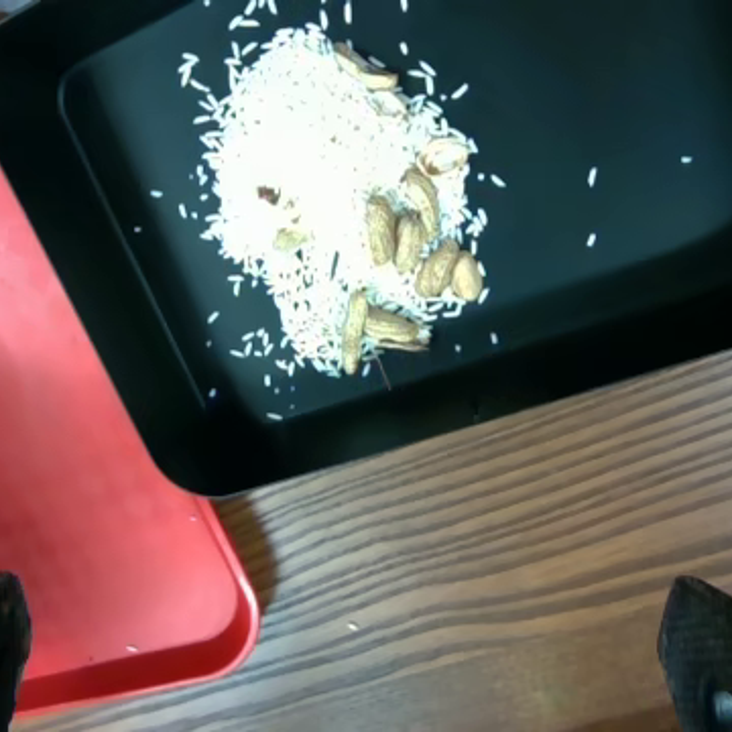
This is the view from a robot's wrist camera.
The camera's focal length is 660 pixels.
side offset the black tray located at (x=676, y=165) ... 4.7 inches to the right
the black tray located at (x=676, y=165) camera distance ... 9.3 inches
